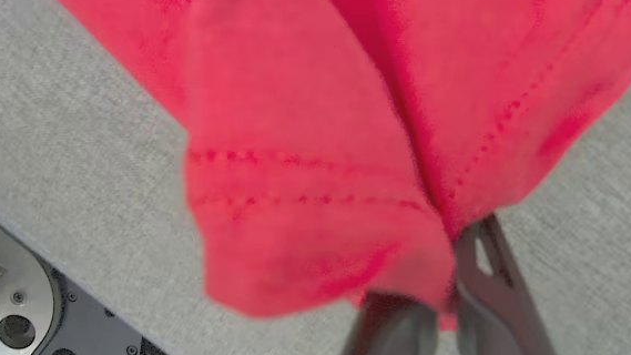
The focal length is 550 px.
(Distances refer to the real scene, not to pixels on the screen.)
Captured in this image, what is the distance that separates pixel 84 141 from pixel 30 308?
0.30 meters

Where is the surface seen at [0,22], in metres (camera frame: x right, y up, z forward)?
(-0.092, 0.046, 0.183)

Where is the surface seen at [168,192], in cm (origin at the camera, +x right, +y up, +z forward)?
(-4.4, -0.4, 18.0)

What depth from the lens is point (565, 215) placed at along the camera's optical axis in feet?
0.48

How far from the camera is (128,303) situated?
0.20 meters

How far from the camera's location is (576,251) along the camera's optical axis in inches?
5.87

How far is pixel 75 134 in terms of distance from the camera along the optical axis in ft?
0.61

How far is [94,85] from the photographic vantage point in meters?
0.18

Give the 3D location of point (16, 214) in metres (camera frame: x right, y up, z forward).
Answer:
(-0.096, -0.012, 0.203)

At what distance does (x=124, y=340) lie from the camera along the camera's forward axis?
42.7 cm

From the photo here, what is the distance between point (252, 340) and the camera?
0.606 ft

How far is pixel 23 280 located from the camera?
437mm

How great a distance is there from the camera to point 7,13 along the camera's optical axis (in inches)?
7.15

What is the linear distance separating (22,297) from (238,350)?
30.8 cm
